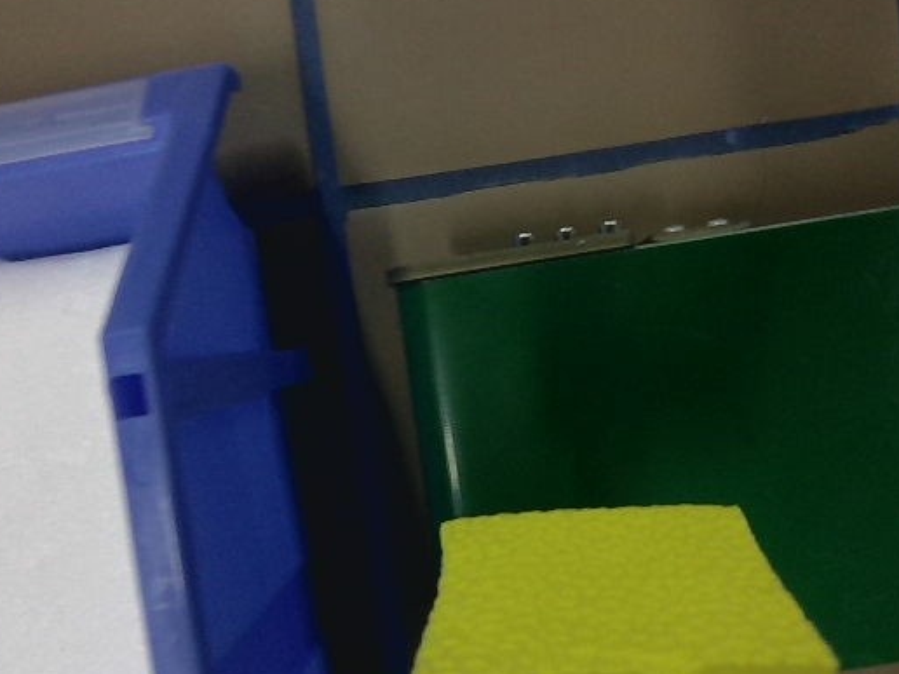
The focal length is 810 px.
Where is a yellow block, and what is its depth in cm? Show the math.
Pixel: (622, 643)
Edges: (422, 643), (824, 643)
Apparent span = 824 - 422 = 402 px
Physical span ~ 5.9 cm
Distance from the camera = focal length * physical span / apparent span = 810 * 5.9 / 402 = 11.9 cm
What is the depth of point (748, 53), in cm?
32.6
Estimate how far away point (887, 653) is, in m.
0.264
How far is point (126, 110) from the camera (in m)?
0.264
